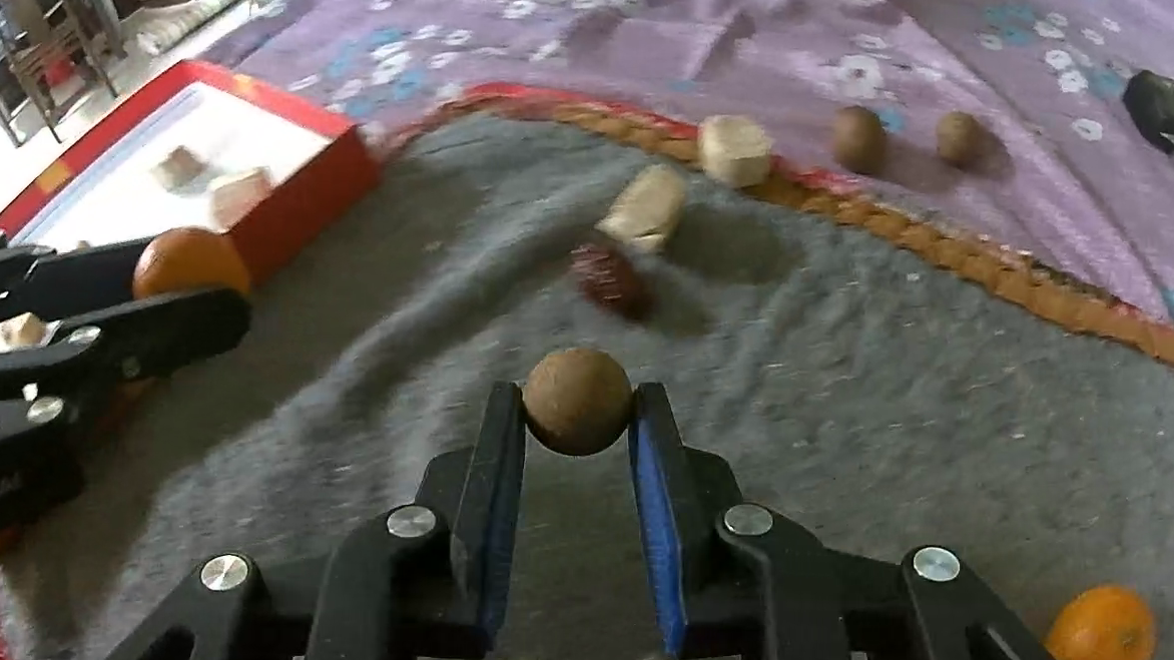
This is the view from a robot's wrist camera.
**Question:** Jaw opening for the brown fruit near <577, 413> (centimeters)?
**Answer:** 2.1 centimeters

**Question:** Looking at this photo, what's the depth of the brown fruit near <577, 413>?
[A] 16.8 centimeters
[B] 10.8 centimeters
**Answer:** B

